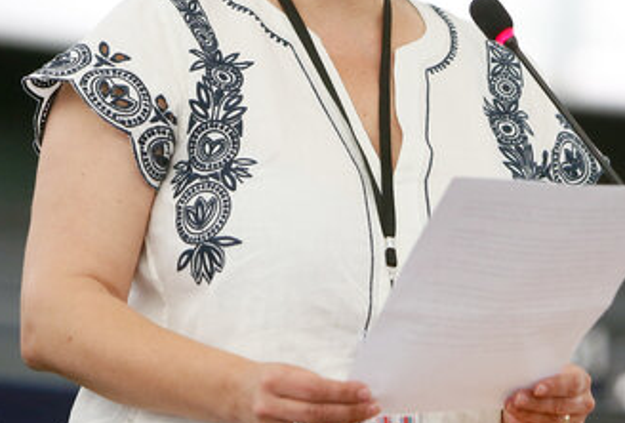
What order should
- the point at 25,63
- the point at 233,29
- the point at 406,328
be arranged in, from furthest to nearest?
the point at 25,63, the point at 233,29, the point at 406,328

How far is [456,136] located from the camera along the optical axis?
415 centimetres

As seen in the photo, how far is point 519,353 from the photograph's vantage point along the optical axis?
12.0 feet

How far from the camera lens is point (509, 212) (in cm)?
329

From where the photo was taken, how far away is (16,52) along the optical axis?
1854 cm

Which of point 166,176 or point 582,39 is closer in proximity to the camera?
point 166,176

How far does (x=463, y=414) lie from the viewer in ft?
12.8

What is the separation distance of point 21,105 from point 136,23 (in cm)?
1492

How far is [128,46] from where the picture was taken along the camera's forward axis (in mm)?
3878

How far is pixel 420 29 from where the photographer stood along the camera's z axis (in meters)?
4.35

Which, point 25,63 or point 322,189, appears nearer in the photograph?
point 322,189

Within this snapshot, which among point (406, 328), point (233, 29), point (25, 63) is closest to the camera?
point (406, 328)

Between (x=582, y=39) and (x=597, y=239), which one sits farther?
(x=582, y=39)

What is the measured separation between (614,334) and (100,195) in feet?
22.6

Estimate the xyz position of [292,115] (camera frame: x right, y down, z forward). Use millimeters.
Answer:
(-19, -92, 3952)

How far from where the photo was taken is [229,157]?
3.86 metres

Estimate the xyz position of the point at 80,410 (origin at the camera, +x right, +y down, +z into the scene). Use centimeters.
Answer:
(-22, 19, 387)

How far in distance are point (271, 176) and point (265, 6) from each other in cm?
32

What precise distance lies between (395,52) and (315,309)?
20.7 inches

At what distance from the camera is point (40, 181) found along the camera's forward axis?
3.82 m

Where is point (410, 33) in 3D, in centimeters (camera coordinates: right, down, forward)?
(10, -19, 430)

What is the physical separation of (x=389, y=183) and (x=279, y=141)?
0.12 meters

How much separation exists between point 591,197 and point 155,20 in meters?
0.72
